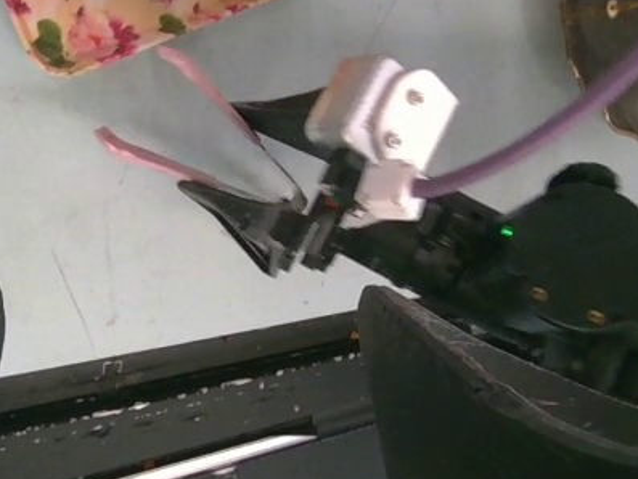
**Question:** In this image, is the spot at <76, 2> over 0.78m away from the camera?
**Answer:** nope

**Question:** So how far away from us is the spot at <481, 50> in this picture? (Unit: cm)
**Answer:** approx. 61.0cm

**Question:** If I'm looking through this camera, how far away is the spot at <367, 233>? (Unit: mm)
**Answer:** approx. 350mm

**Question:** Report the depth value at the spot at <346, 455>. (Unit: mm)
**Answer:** approx. 559mm

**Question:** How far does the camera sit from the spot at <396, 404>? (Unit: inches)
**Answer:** approx. 5.1in

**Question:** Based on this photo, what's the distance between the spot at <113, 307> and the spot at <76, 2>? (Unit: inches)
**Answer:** approx. 7.5in

